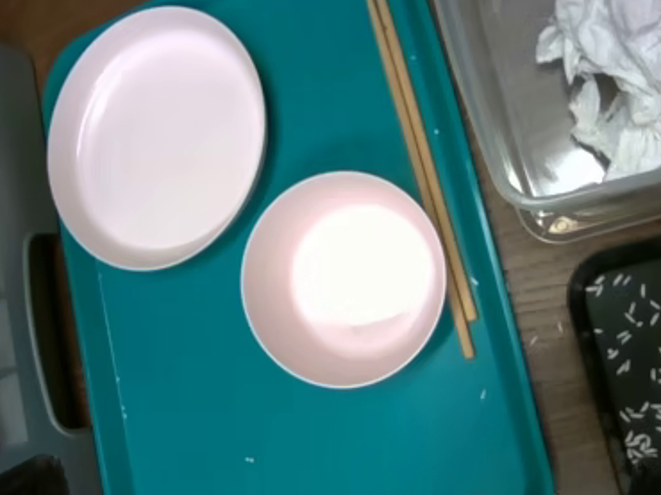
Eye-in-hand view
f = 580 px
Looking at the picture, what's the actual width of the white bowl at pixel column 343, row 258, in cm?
12.3 cm
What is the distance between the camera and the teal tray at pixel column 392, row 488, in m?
0.353 m
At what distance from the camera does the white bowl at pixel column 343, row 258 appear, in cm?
36.6 cm
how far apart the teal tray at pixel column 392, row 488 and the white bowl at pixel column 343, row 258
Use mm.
144 mm
